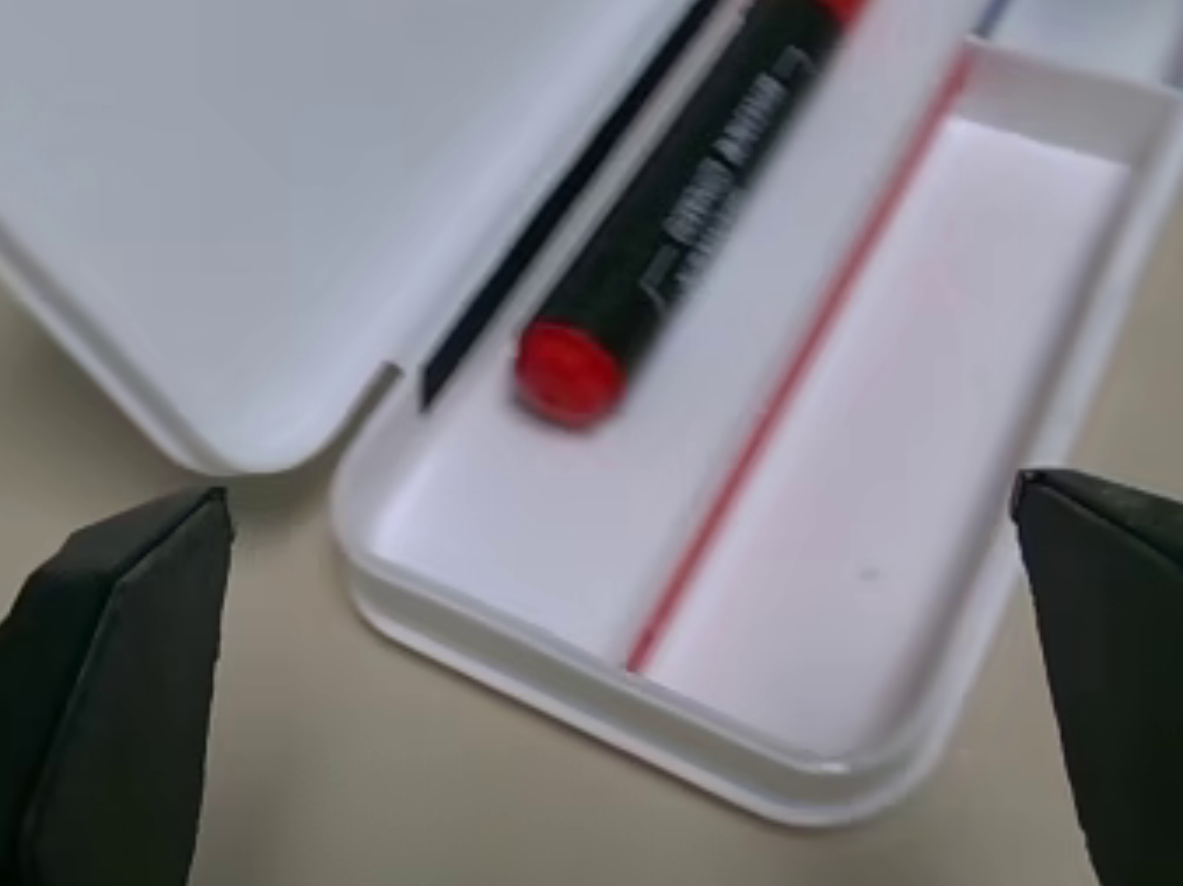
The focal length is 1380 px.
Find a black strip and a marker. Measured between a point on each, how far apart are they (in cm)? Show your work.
Black strip: pixel (610, 134), depth ≈ 23.8 cm
Marker: pixel (649, 250), depth ≈ 21.3 cm
Offset across the image ≈ 2.5 cm
Depth offset = 23.8 − 21.3 = 2.5 cm
Straight-line distance = √(offset across the image² + depth offset²) = √(2.5² + 2.5²) = 3.5 cm
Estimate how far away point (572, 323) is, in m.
0.205
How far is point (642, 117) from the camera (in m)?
0.243
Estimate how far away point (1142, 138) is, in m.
0.236
